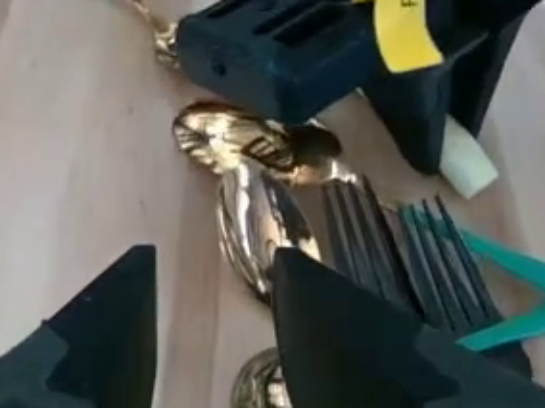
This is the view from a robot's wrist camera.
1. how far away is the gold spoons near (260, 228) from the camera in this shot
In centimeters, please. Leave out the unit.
20.8
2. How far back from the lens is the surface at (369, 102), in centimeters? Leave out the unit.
26.9
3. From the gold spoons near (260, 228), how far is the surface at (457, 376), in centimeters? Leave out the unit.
14.1
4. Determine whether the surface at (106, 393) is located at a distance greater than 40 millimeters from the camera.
Yes.
